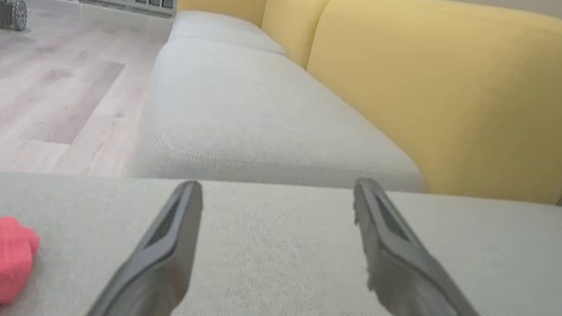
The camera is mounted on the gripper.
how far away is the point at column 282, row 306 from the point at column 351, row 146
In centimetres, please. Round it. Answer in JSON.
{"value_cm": 48}

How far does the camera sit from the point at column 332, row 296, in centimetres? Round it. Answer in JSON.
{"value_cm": 33}

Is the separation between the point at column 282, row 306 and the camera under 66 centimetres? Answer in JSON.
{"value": true}

